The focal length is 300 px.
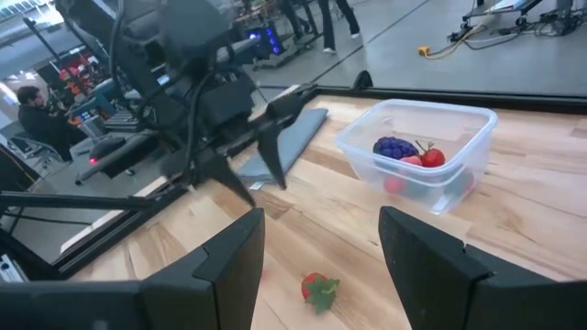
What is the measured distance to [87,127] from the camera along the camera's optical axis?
118.8 centimetres

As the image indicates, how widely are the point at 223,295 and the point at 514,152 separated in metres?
0.450

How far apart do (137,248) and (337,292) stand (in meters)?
0.423

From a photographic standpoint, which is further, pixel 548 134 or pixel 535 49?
pixel 535 49

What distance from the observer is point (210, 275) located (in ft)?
0.199

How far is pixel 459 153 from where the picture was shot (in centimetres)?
30.7

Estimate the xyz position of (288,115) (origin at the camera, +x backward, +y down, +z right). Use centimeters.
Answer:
(-38.0, -6.4, -0.8)

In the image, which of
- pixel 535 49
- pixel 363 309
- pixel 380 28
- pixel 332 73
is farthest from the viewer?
pixel 380 28

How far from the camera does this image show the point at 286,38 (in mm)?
4722

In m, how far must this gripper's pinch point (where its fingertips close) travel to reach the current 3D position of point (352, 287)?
0.255

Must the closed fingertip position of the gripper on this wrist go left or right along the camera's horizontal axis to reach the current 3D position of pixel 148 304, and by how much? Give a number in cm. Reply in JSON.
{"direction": "left", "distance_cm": 2.9}

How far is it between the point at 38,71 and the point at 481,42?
482.1 centimetres

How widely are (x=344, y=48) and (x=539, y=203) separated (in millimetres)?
4097

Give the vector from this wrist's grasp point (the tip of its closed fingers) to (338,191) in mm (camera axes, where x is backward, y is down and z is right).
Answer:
(-360, 20, 58)

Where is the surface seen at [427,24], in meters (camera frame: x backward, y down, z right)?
(-3.603, -1.727, 1.615)

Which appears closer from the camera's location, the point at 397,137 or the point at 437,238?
the point at 437,238

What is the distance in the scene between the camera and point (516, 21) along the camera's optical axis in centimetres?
262.9

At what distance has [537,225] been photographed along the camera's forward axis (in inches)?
11.95

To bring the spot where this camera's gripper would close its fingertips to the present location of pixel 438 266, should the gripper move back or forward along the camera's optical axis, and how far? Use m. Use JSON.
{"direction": "back", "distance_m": 0.040}

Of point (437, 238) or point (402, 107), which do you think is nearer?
point (437, 238)

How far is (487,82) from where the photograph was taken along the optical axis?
2.155 m

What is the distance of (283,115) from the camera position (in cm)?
37.7

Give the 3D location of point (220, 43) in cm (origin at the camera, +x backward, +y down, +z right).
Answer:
(-30.0, -12.4, -7.5)

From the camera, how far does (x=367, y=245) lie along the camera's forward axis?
0.367 metres

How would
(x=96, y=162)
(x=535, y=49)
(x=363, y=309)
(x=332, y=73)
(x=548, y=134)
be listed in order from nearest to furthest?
(x=363, y=309) → (x=548, y=134) → (x=96, y=162) → (x=535, y=49) → (x=332, y=73)

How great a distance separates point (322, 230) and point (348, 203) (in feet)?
0.186

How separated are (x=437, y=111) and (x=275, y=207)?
0.284m
